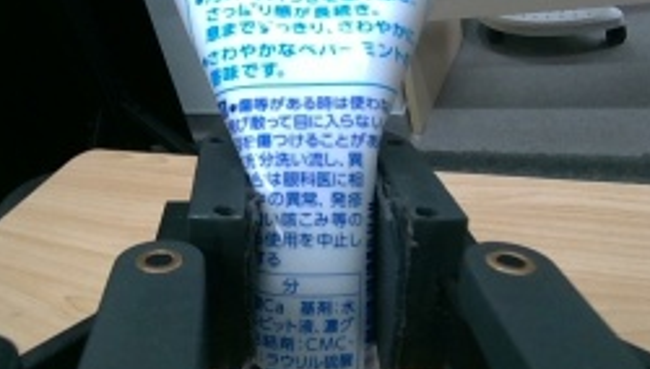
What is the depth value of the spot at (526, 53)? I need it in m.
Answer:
1.813
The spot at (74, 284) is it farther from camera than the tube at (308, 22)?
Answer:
Yes.
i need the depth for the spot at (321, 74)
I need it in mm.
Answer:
86
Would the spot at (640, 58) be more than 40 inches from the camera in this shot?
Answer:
Yes.
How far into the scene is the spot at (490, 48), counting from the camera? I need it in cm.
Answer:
190.3
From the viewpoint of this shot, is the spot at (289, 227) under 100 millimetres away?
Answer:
Yes.
